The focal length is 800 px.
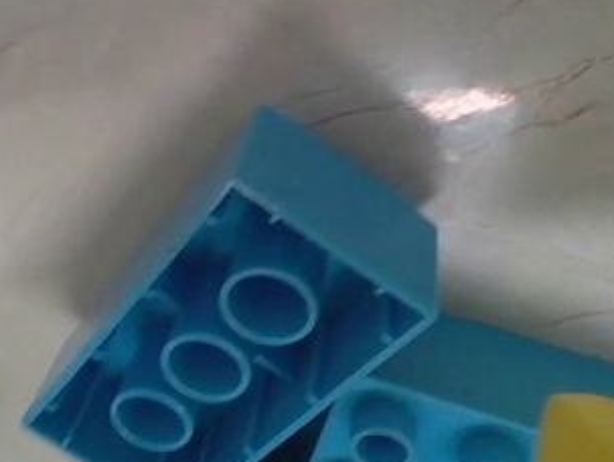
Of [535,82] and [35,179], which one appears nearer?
[535,82]

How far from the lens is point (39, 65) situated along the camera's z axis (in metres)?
0.115

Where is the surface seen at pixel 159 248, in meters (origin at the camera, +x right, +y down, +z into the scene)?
(-0.020, 0.002, 0.109)

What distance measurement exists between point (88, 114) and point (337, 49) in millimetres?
40

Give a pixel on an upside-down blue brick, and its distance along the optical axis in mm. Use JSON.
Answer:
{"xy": [240, 339], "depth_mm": 113}

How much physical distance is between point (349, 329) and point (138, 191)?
0.041 metres

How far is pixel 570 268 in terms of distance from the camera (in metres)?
0.123

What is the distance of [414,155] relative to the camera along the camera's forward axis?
0.116m

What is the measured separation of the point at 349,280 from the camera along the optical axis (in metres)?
0.113

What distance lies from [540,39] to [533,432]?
54mm

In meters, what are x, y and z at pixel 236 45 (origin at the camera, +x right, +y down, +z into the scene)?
(-0.010, -0.026, 0.109)

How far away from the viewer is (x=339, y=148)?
116mm

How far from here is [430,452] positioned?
0.123 metres

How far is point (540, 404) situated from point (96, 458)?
0.225 ft

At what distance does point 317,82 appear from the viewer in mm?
111

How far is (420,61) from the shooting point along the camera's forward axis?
107 mm
